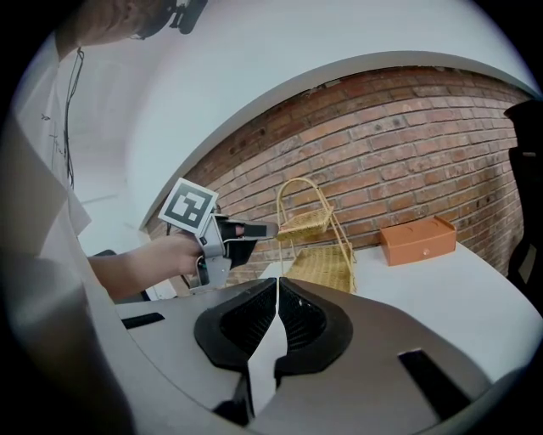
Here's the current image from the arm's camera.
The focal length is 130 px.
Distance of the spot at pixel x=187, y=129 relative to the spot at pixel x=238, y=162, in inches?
The distance is about 13.3 inches.
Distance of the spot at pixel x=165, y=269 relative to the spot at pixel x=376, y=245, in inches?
The distance is about 25.3 inches.
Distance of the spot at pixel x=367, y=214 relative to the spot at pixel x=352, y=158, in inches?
The distance is about 8.7 inches.
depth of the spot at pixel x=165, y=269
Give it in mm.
It's roughly 147 millimetres from the lens.
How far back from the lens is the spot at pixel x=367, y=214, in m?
About 0.436 metres.
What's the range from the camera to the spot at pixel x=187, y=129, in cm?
Its depth is about 51.7 centimetres.
